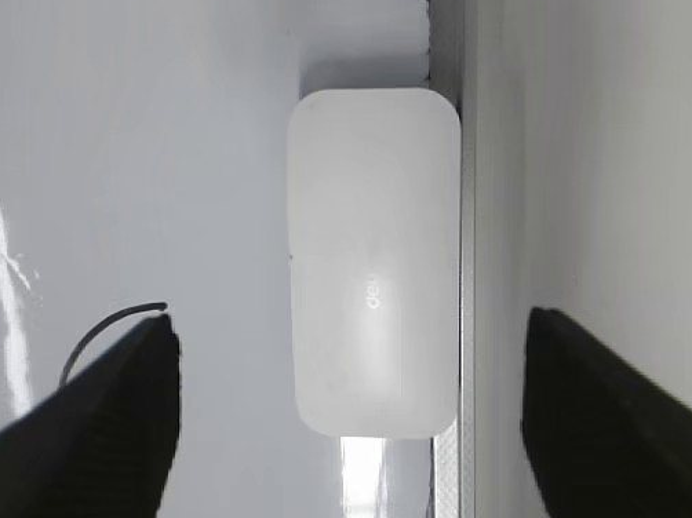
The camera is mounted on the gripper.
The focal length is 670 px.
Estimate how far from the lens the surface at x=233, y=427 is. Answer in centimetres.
Its depth is about 32.4 cm.

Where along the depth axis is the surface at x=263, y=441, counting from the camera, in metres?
It's about 0.324 m away.

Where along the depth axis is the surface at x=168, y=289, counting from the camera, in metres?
It's about 0.309 m away.

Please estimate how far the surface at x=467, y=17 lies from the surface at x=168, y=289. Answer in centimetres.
~17.5 cm

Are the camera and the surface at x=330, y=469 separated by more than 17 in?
no

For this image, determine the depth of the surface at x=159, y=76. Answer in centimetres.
Roughly 28.2 cm from the viewpoint.

